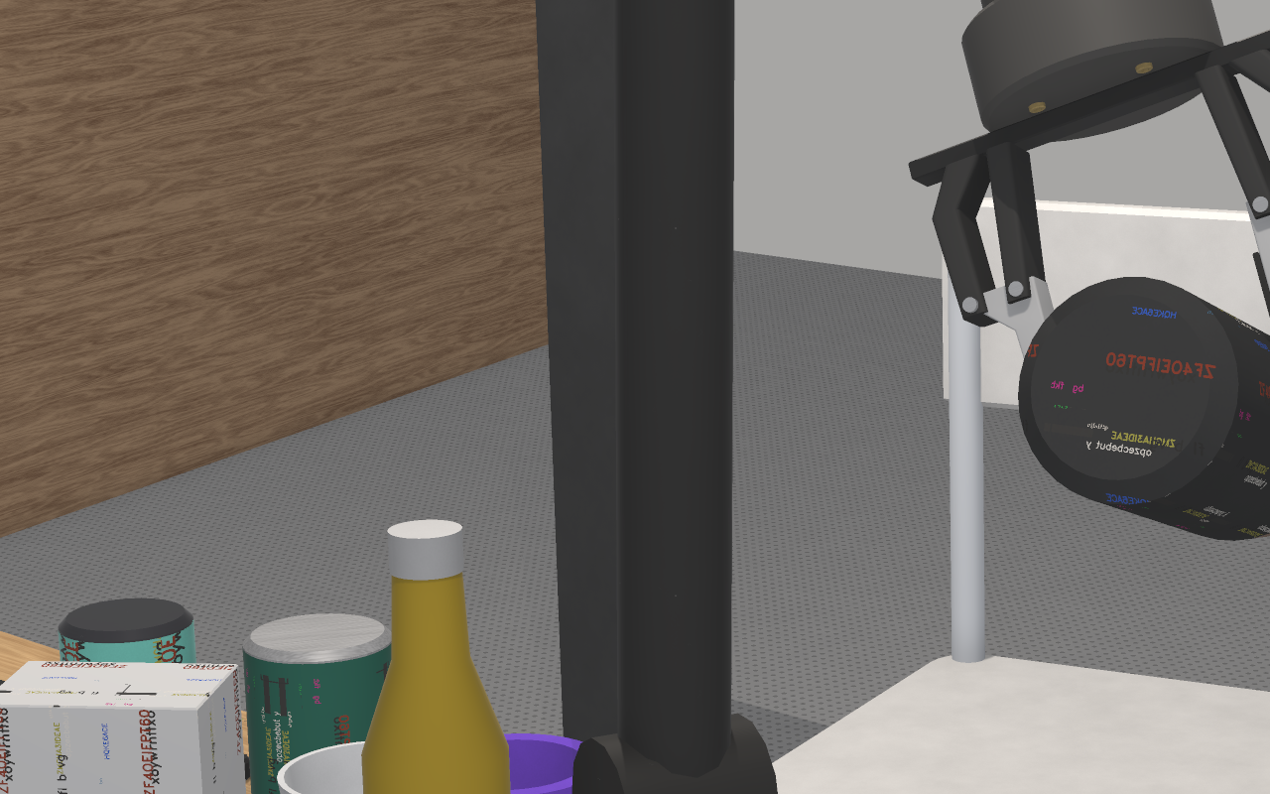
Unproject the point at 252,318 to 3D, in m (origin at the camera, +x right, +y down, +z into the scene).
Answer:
(-0.669, -0.138, 5.552)

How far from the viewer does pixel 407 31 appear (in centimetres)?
589.6

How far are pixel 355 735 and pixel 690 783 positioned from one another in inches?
12.28

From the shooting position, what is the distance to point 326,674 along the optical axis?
5.021 feet

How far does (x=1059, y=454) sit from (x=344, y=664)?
0.724 meters

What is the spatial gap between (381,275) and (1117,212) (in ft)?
11.378

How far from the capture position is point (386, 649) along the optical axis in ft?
5.093

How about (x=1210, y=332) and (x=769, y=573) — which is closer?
(x=1210, y=332)

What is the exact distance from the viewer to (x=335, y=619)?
1.584 meters

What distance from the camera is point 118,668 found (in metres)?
1.333

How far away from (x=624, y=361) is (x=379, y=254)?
4.668m

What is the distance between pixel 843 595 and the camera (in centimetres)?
454.5

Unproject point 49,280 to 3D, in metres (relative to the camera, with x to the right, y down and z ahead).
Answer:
(-0.937, -0.186, 5.076)

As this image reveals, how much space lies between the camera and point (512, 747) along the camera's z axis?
1588 millimetres

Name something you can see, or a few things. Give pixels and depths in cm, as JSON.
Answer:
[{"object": "jar", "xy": [1153, 407], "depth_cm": 85.4}]

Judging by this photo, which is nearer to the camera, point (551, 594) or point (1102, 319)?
point (1102, 319)

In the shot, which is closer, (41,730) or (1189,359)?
(1189,359)

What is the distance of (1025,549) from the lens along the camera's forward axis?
4.762m
